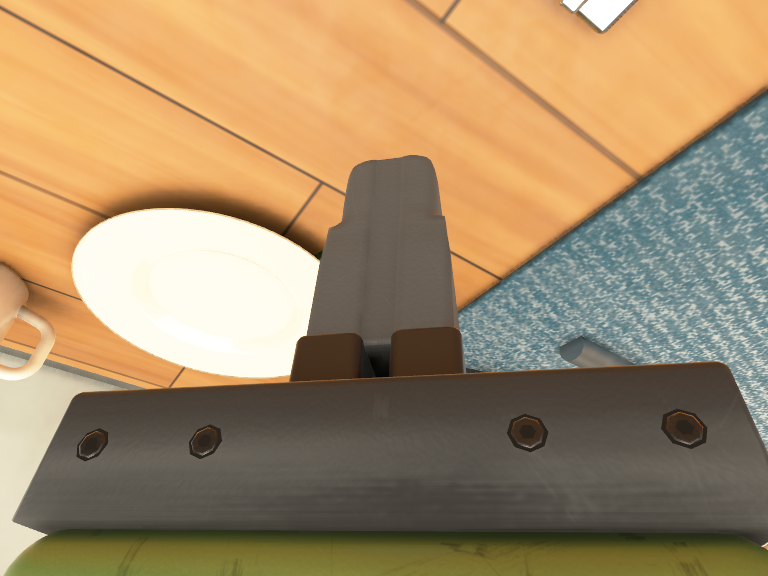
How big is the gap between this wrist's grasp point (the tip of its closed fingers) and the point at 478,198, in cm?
23.3

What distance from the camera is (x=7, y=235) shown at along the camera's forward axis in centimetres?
40.4

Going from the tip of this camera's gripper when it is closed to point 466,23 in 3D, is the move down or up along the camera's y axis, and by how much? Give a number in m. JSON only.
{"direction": "up", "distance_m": 0.120}

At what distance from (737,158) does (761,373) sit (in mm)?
298

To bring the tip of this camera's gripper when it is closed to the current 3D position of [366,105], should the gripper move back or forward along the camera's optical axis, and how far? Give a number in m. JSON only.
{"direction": "forward", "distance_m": 0.169}

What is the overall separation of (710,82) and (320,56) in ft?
0.72

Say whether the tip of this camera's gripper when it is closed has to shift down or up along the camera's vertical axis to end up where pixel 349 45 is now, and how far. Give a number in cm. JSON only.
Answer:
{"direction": "up", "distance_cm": 11.5}

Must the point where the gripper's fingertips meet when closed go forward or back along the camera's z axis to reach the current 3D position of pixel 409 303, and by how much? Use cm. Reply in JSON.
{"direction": "back", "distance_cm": 4.5}

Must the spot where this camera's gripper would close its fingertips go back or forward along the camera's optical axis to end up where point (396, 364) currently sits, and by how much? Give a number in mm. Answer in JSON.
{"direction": "back", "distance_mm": 53}

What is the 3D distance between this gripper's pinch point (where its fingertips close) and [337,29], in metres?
0.18

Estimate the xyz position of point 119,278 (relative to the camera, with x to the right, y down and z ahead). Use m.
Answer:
(-0.222, -0.008, 0.415)

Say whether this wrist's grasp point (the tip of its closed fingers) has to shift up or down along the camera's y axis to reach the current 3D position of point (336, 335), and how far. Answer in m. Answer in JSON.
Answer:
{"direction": "down", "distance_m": 0.027}

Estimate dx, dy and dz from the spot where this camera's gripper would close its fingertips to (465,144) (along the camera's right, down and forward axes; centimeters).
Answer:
(4.7, -7.3, 18.7)

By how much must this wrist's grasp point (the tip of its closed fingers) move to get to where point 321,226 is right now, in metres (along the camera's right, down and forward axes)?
(-0.053, -0.028, 0.249)

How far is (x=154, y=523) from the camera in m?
0.06

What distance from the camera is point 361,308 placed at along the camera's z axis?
8.7cm

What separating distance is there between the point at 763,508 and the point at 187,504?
0.07 metres

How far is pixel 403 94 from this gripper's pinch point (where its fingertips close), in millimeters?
189

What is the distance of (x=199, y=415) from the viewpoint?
0.234 feet

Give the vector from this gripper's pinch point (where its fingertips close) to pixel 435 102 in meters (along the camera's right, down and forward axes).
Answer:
(0.026, -0.092, 0.165)
